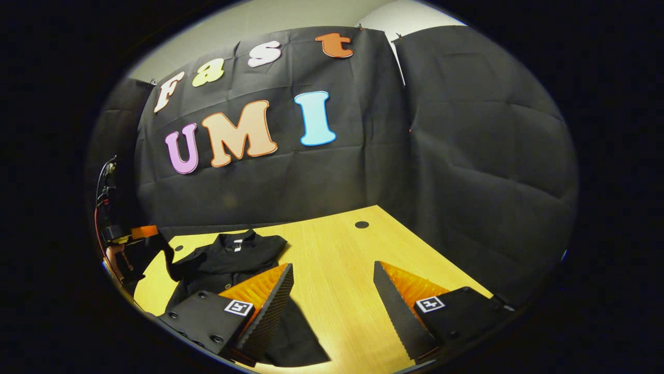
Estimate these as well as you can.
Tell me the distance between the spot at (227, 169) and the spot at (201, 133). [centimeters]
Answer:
29.1
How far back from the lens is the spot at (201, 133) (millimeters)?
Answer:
623
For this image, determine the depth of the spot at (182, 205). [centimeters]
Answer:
72.3
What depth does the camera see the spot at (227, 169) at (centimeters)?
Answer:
71.2
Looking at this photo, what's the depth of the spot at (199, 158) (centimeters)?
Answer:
66.8
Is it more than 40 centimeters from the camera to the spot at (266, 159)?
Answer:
yes
